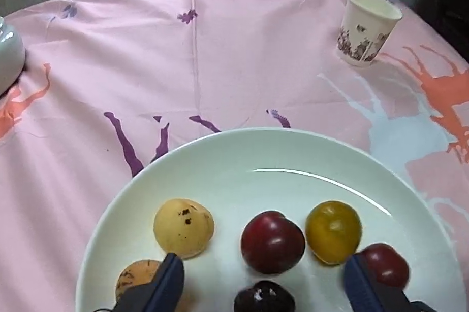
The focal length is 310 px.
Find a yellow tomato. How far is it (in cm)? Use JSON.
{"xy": [334, 224], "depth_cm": 19.3}
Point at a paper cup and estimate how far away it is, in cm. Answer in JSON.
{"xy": [368, 21], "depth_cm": 31.4}
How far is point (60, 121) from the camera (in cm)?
26.7
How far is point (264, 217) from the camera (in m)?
0.189
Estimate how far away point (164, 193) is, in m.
0.210
